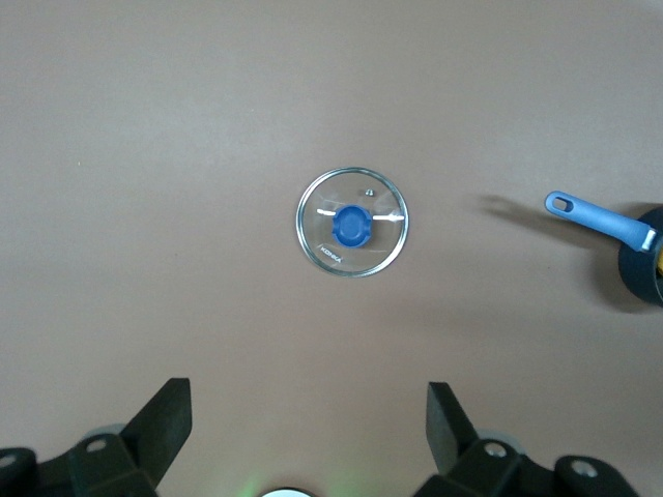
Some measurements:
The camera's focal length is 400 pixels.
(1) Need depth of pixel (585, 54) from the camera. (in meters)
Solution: approx. 0.582 m
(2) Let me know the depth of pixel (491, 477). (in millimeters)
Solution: approx. 94 mm
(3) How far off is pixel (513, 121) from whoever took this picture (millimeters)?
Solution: approx. 600 mm
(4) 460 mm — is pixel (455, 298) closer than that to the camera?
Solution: no
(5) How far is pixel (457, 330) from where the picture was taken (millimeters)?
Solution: approx. 651 mm
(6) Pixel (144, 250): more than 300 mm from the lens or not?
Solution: yes
